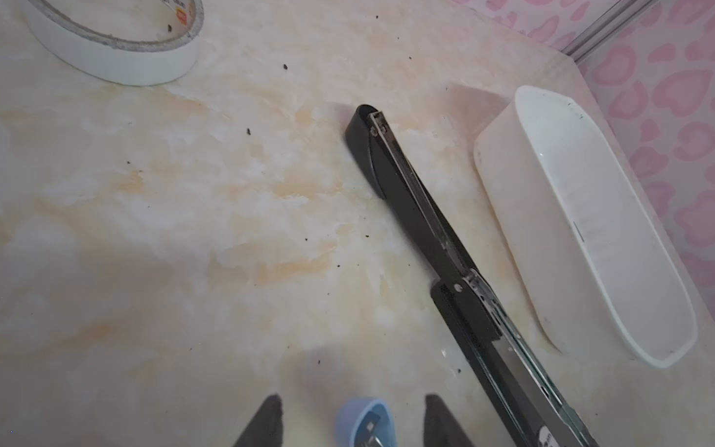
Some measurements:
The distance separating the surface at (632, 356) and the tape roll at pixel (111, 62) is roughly 381 mm.
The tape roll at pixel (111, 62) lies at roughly 176 mm from the camera.
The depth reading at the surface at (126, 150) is 178 mm.
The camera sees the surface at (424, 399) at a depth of 211 mm.
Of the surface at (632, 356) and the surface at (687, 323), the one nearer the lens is the surface at (632, 356).
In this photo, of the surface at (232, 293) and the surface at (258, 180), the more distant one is the surface at (258, 180).
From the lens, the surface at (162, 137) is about 190 mm away.
